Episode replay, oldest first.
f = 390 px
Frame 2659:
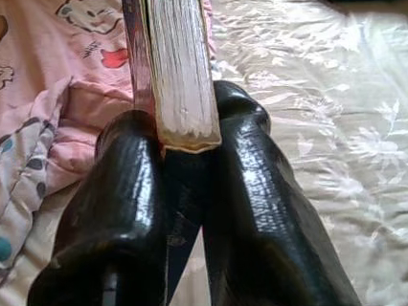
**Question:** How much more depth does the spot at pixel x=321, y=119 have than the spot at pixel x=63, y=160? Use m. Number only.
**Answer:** 0.181

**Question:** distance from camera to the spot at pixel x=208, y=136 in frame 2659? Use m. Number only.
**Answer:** 0.069

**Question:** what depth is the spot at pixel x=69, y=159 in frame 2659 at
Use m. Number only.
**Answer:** 0.512

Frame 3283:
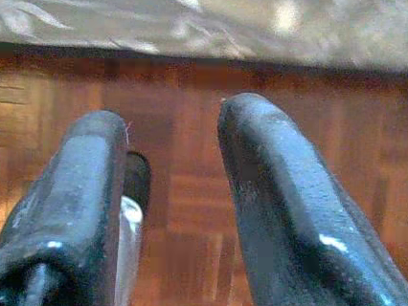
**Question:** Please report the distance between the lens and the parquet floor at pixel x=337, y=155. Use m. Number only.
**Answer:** 0.734

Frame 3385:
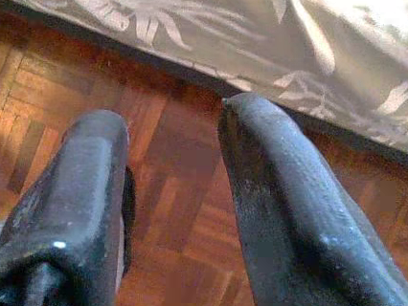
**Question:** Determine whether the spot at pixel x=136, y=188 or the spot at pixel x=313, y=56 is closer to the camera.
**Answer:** spot at pixel x=313, y=56

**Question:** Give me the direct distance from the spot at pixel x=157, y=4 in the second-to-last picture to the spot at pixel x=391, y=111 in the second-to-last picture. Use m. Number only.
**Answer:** 0.553

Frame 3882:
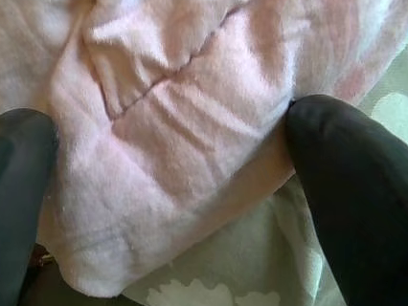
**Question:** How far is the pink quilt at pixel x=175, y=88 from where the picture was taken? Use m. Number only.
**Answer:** 0.091

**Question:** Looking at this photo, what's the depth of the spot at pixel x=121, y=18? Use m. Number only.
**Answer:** 0.087

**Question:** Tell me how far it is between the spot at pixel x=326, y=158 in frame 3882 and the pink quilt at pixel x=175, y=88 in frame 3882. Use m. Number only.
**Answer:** 0.037

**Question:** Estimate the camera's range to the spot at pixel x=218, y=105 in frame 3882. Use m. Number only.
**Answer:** 0.091

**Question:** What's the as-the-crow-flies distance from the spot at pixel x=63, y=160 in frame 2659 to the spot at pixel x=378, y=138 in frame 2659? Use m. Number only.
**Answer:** 0.505

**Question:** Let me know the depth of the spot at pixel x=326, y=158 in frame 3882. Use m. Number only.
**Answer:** 0.084

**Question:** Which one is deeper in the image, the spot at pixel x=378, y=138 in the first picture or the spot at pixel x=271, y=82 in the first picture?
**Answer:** spot at pixel x=271, y=82 in the first picture

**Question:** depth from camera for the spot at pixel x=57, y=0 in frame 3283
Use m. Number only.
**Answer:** 0.329

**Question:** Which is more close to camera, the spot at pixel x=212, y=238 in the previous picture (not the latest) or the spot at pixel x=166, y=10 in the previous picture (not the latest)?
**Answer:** spot at pixel x=166, y=10 in the previous picture (not the latest)

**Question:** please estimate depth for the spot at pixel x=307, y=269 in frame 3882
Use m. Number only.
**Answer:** 0.117

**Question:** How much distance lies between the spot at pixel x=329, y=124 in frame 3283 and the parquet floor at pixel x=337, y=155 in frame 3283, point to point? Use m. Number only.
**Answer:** 0.059

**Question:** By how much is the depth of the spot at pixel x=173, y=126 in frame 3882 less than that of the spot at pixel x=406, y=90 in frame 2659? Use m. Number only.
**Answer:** 0.676

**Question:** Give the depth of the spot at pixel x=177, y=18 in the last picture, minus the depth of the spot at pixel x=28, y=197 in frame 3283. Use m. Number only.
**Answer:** 0.026

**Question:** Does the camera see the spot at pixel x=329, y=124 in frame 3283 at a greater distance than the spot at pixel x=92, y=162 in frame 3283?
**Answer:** Yep

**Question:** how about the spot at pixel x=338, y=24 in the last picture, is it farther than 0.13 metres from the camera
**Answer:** Nope

